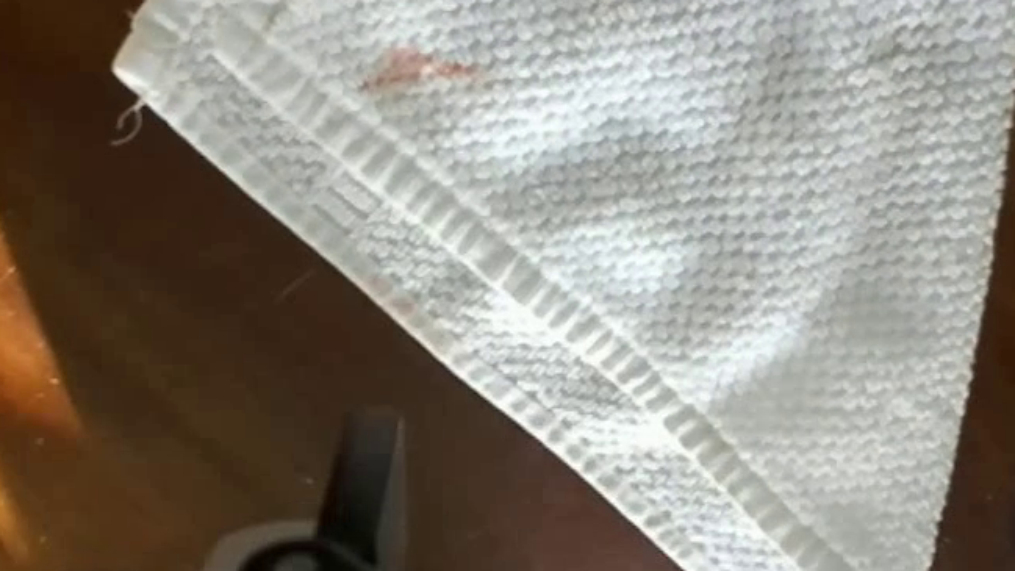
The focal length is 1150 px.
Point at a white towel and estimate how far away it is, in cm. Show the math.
Location: (579, 24)
Edge pixels: (144, 101), (990, 226)
Size in pixels = √((990 − 144)² + (226 − 101)²) = 855 px
True size ≈ 20.5 cm
Distance = focal length × true size / size in pixels = 1150 × 20.5 / 855 = 27.6 cm
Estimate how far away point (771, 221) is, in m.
0.283
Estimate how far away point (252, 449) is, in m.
0.323
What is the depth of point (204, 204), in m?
0.291
